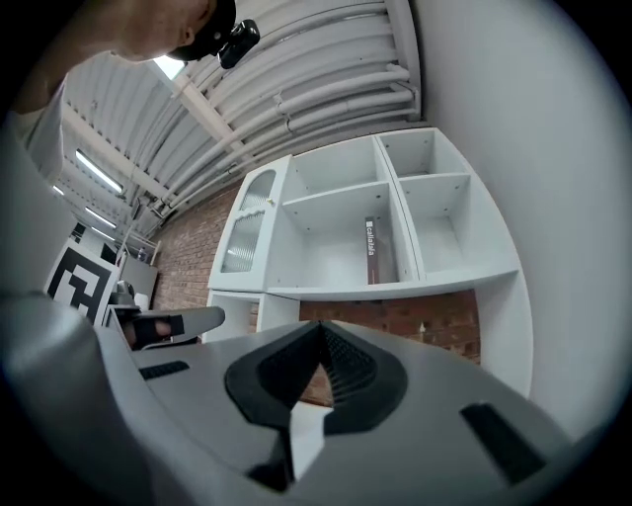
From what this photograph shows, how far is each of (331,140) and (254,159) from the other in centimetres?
76.3

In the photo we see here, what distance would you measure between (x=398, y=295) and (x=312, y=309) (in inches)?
15.24

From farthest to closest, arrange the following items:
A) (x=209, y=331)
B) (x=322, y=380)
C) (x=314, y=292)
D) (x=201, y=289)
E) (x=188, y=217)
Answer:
(x=188, y=217) > (x=201, y=289) > (x=322, y=380) > (x=209, y=331) > (x=314, y=292)

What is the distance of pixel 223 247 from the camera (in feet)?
1.810

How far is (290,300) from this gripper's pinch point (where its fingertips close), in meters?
0.461

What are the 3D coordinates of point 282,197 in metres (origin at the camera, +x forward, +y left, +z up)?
(0.557, 0.140, 0.205)

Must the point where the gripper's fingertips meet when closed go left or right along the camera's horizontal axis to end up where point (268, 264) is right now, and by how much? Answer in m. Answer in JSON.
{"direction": "left", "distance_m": 0.147}

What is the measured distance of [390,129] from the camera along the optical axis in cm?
98.1

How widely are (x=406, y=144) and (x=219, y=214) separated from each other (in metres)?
1.646

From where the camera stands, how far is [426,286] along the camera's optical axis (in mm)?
277

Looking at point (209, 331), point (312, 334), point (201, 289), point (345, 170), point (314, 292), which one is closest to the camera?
point (312, 334)

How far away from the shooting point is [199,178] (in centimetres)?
143.2

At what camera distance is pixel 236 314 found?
0.574 m

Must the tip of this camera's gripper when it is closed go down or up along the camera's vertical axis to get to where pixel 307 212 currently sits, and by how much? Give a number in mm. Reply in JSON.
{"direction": "up", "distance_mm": 197}

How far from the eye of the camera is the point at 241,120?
1.200 meters

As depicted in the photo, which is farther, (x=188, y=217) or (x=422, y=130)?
(x=188, y=217)

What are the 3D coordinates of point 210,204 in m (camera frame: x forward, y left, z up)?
(1.601, 1.363, 0.574)

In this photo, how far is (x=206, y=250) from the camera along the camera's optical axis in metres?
1.191

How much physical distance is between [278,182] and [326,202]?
0.772ft

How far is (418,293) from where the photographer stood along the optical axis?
0.377 m

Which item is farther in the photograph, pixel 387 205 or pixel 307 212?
pixel 307 212

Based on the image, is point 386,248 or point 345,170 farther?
point 345,170

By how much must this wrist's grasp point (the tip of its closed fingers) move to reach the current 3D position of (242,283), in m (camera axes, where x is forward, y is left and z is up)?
(0.328, 0.234, -0.053)

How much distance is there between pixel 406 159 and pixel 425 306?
2.198 feet

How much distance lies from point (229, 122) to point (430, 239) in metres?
2.082

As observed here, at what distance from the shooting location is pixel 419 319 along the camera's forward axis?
0.480 meters

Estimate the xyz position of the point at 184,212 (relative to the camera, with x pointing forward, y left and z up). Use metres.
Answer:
(2.040, 2.346, 0.637)
